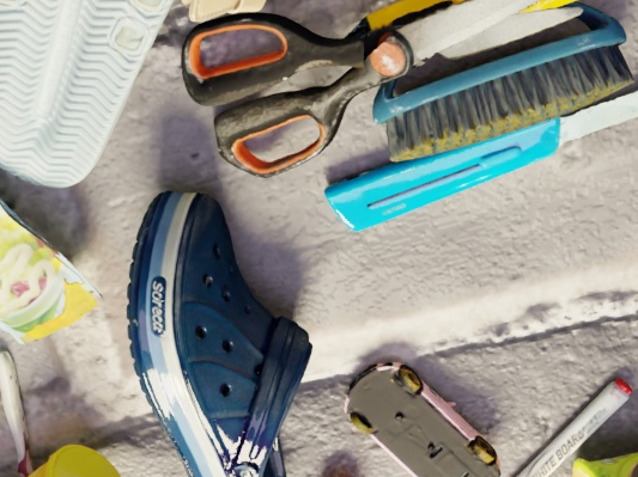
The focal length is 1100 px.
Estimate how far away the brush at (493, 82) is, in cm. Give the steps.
Edges: (387, 137), (625, 38)
True size parallel to the image plane ≈ 14.5 cm
Apparent size = sqrt((625 - 387)^2 + (137 - 38)^2) = 258 px
Depth = focal length * true size / apparent size = 1100 * 14.5 / 258 = 61.8 cm
